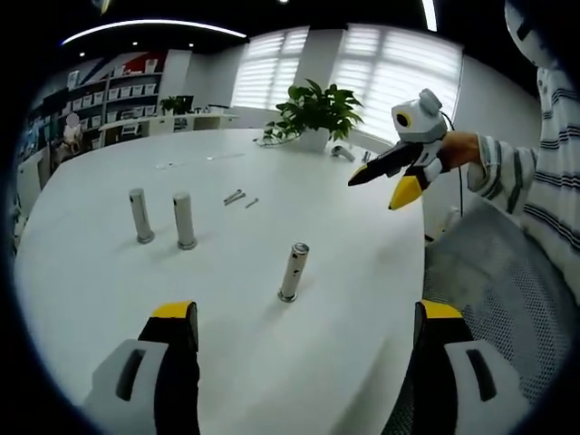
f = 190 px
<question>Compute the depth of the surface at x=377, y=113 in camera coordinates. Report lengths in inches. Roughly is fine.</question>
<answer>The surface at x=377, y=113 lies at roughly 80 in from the camera.</answer>
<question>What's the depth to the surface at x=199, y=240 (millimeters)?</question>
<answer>The estimated depth of the surface at x=199, y=240 from the camera is 213 mm.</answer>
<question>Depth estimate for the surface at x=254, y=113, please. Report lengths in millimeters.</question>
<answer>The range from the camera to the surface at x=254, y=113 is 3164 mm.</answer>
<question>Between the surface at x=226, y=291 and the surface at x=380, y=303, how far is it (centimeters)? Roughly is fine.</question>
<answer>The surface at x=380, y=303 and the surface at x=226, y=291 sit about 17 cm from each other.</answer>
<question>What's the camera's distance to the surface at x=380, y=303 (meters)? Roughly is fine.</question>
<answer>In this image, the depth of the surface at x=380, y=303 is roughly 0.19 m.</answer>
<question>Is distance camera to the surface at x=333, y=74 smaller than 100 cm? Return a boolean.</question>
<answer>False</answer>
